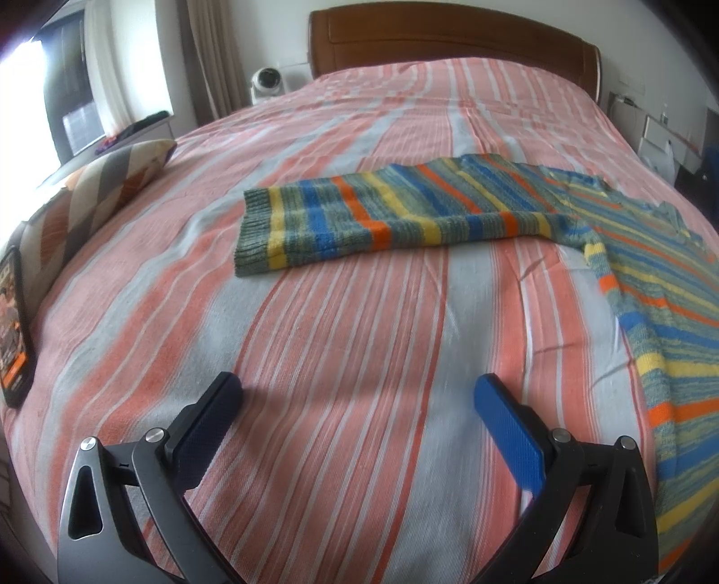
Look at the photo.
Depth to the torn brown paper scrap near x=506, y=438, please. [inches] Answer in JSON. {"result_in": null}
Compared with pixel x=304, y=431, is pixel x=375, y=308 farther from the camera? Answer in JSON. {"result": true}
Is a bed visible? Answer in JSON. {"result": true}
